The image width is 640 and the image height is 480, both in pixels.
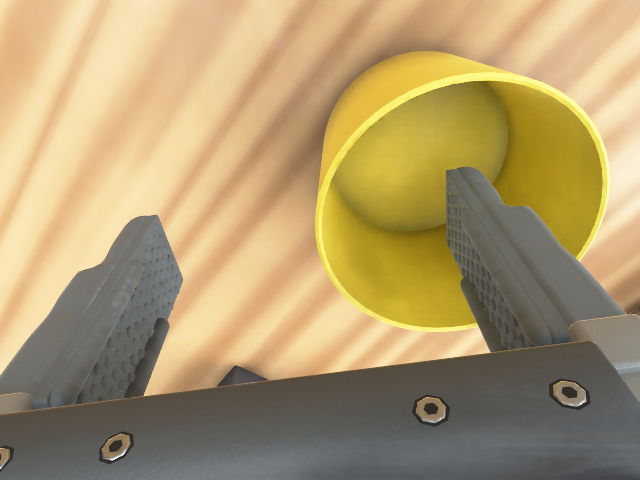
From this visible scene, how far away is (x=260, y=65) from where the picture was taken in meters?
0.180

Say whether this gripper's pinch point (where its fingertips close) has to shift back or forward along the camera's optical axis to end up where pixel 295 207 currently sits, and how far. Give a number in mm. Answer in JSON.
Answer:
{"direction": "forward", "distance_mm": 60}

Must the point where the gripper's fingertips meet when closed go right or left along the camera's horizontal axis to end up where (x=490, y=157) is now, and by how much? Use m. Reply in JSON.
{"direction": "right", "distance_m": 0.078}

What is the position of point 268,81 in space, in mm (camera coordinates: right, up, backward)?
(-21, 65, -183)

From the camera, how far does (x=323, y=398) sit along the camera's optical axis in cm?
6.3

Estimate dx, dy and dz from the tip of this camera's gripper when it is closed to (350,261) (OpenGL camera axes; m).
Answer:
(0.016, -0.012, -0.016)

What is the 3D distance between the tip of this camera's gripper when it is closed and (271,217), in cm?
6.6

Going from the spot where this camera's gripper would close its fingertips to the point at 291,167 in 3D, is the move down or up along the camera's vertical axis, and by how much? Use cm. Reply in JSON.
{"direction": "up", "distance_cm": 2.9}

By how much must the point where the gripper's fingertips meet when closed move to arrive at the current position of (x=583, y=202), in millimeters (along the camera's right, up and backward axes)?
(90, 8, 8)

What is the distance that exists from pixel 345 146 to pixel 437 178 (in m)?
0.085

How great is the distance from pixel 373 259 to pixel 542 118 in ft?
0.261

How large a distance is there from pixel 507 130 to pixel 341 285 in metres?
0.101

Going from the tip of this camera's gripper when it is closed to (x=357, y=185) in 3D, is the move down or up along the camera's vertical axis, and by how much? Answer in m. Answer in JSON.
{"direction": "up", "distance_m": 0.020}

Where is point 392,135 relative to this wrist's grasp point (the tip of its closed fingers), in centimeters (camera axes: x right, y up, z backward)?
(3.5, 4.0, -3.4)

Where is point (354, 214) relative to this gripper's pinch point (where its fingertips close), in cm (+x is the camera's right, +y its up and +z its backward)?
(2.1, 0.8, -5.1)

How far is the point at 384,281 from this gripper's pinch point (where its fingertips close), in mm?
43

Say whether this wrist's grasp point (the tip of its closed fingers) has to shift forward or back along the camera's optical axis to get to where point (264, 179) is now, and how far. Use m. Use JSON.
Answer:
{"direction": "forward", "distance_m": 0.052}

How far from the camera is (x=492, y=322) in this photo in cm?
11.4

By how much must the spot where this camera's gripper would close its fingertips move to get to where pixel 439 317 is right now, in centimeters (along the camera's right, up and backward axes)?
(4.9, -3.3, -1.3)

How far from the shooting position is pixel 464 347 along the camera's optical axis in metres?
0.265
